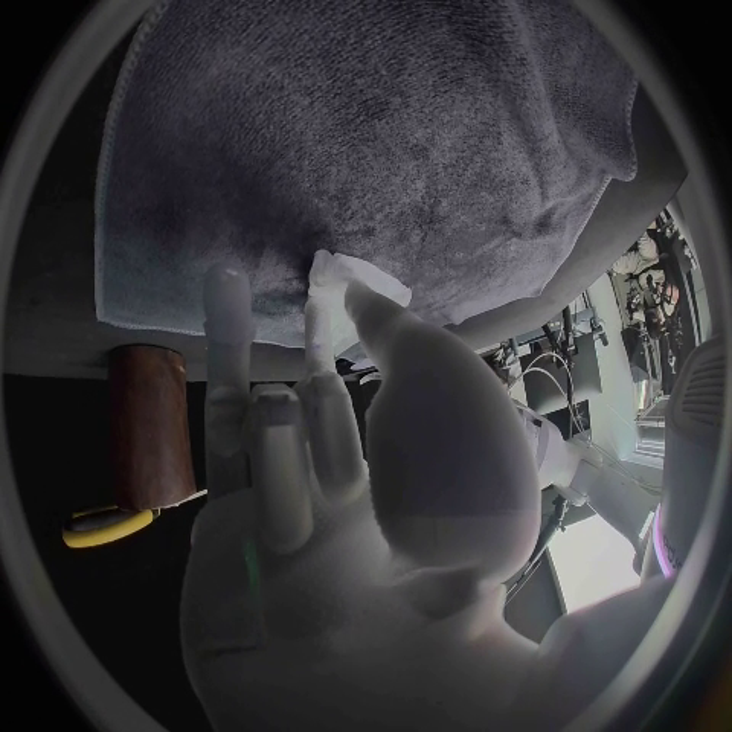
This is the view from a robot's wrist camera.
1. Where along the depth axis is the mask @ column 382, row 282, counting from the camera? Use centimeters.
13.5 centimeters
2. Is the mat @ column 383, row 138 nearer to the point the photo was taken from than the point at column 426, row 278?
yes
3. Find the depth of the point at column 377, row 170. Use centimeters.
6.6 centimeters
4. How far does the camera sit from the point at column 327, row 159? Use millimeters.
58 millimeters
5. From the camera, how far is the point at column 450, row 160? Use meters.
0.063 meters
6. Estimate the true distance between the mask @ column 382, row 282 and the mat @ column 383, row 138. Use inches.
3.3 inches
